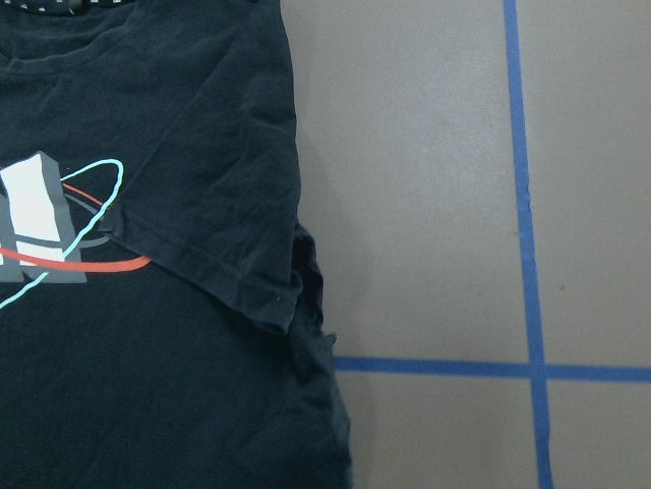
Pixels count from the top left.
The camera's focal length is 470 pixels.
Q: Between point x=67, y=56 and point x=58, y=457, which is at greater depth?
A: Point x=67, y=56
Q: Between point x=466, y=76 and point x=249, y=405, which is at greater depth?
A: Point x=466, y=76
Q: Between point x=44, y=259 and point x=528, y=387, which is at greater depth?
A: Point x=44, y=259
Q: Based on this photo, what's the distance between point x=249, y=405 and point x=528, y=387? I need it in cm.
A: Approx. 18.4 centimeters
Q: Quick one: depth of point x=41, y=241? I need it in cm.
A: Approx. 36.9 centimeters
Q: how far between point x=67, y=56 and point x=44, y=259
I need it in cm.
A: Approx. 19.0 centimeters
